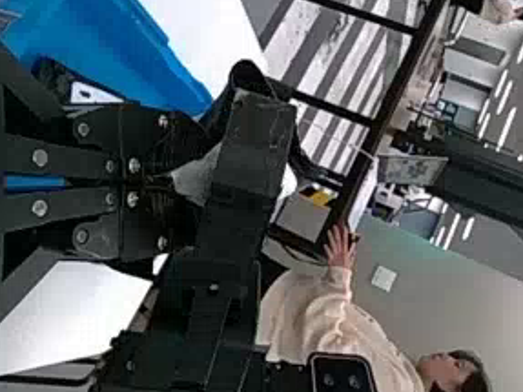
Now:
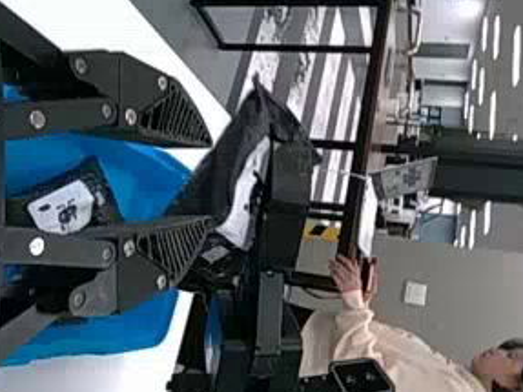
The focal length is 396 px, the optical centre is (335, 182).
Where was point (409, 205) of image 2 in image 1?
[399, 191]
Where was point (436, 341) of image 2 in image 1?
[390, 330]
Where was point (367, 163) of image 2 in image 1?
[378, 143]
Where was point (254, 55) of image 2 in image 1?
[296, 1]
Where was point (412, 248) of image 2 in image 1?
[392, 235]
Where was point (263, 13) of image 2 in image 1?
out of view
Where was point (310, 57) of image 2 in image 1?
[349, 19]
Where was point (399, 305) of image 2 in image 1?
[366, 284]
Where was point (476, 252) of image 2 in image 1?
[452, 256]
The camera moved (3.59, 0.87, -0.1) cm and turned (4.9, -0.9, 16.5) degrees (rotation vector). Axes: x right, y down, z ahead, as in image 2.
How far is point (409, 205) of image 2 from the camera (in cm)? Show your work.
Same point in image 1: (399, 191)
Lens distortion: small
With the camera's turn undone = (399, 191) rotated by (-4.9, 0.9, -16.5) degrees = (410, 205)
Disparity in x = 410 − 409 = 1 px, too small to triangulate
Depth ≈ 923.4 cm
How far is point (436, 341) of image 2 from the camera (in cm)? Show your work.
Same point in image 1: (390, 330)
Lens distortion: small
With the camera's turn undone = (390, 330) rotated by (-4.9, 0.9, -16.5) degrees = (445, 346)
Disparity in x = 445 − 436 = 9 px, too small to triangulate
Depth ≈ 217.2 cm
